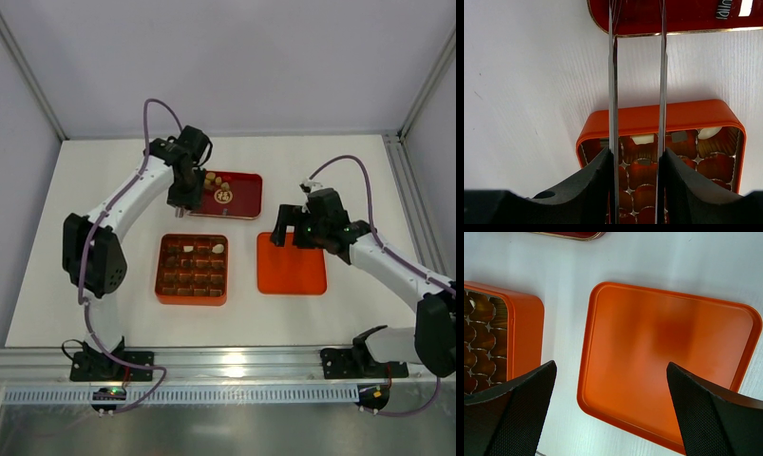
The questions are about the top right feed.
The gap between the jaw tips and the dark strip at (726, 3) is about 16.8 cm.
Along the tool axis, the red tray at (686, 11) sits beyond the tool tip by 14.5 cm.
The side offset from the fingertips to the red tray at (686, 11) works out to 4.9 cm right.
